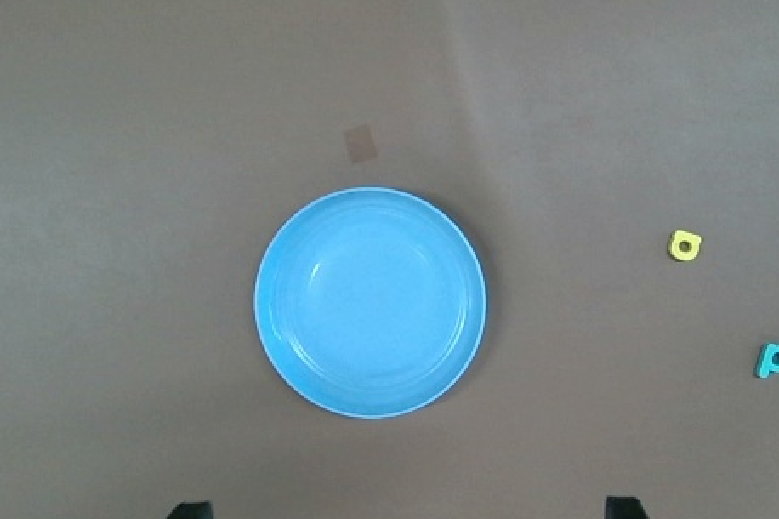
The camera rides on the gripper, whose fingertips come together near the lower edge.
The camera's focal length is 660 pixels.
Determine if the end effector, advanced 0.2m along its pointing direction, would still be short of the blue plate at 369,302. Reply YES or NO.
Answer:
YES
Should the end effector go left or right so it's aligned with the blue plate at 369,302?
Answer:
Left for the blue plate at 369,302.
